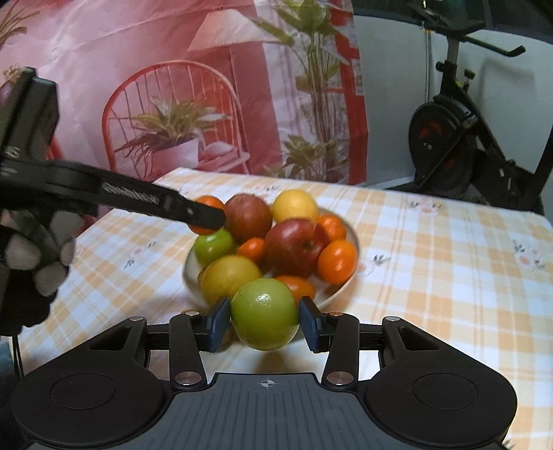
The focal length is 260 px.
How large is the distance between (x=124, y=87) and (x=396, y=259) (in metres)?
0.727

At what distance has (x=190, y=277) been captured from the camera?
10.74 inches

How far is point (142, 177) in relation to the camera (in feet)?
2.229

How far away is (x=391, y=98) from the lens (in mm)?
1112

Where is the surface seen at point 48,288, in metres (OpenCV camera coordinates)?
(-0.150, 0.032, 0.129)

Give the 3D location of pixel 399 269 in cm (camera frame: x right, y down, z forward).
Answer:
(14.4, 3.0, 25.1)

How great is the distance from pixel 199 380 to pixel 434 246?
1.004ft

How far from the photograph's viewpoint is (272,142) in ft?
2.613

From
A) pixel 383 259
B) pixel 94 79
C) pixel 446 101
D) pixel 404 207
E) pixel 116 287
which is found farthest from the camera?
pixel 446 101

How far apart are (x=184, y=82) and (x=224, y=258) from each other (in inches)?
23.88

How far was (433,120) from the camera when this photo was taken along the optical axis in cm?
93.7

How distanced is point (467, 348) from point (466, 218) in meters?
0.220

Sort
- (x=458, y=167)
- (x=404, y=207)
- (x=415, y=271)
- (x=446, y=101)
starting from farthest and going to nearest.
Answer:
(x=458, y=167), (x=446, y=101), (x=404, y=207), (x=415, y=271)

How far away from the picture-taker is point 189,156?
707mm

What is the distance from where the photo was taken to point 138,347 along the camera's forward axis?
0.068m

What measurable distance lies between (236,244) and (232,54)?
617 millimetres

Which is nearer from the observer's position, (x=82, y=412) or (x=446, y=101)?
(x=82, y=412)

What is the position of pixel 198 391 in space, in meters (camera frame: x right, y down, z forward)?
(-0.016, 0.036, 0.054)

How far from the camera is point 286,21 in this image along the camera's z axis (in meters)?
0.580

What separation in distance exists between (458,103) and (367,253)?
1.059 metres

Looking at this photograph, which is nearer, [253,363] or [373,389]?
[373,389]

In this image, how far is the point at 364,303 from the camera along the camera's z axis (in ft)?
0.745

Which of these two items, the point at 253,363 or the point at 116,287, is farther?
the point at 116,287
